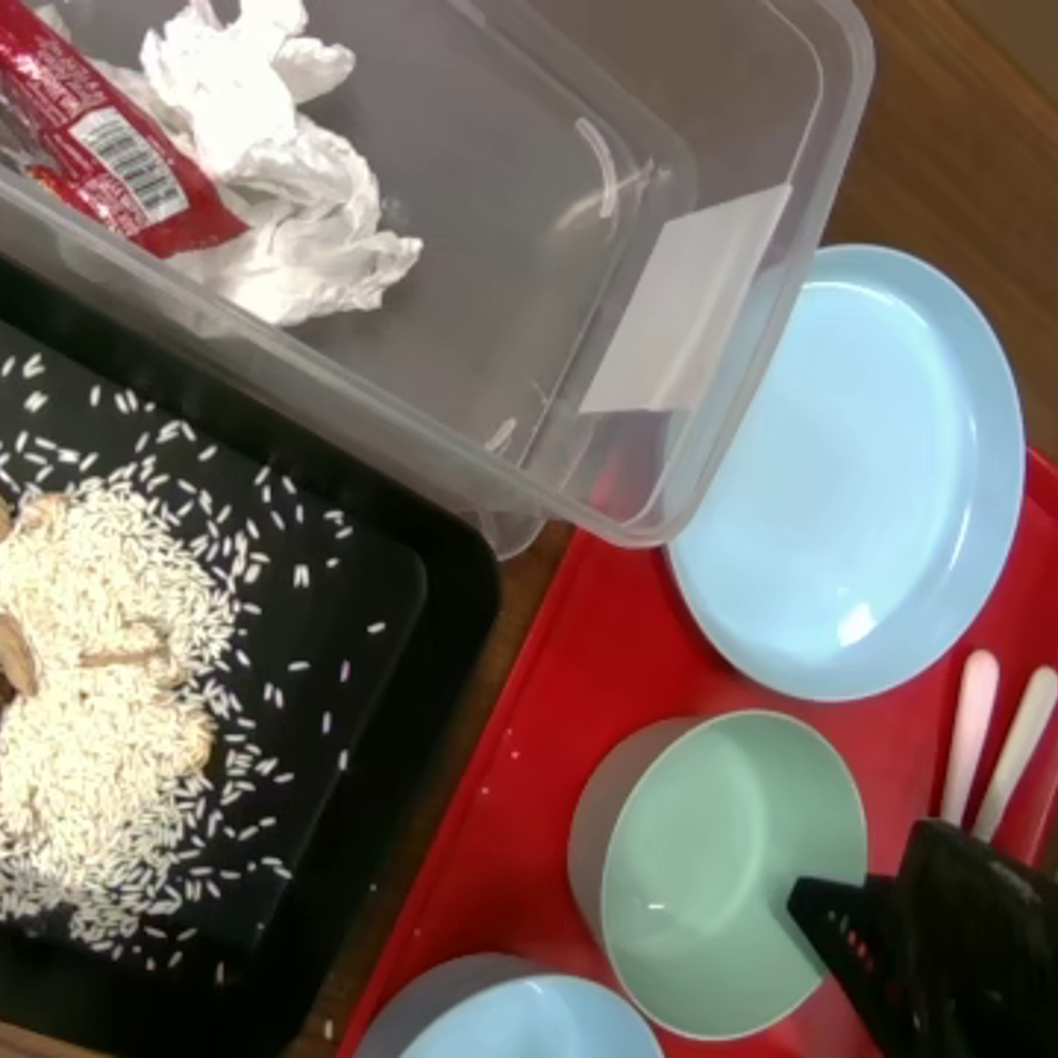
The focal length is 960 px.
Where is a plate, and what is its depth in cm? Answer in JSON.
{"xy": [839, 548], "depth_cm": 41.2}
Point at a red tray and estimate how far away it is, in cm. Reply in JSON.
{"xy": [624, 671], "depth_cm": 37.7}
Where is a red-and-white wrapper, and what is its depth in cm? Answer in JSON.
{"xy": [89, 145], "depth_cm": 24.7}
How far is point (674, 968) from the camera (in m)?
0.374
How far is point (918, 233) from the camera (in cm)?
43.9
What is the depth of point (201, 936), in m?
0.315
